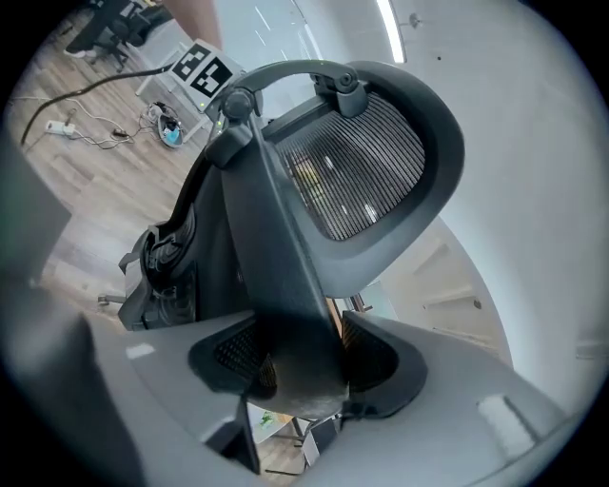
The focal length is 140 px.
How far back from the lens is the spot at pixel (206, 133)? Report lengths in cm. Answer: About 180.4 centimeters from the camera.
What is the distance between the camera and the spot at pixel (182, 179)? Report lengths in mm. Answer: I'd estimate 1135 millimeters.
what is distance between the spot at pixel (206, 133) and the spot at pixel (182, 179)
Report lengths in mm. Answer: Best guess: 1422 millimeters.
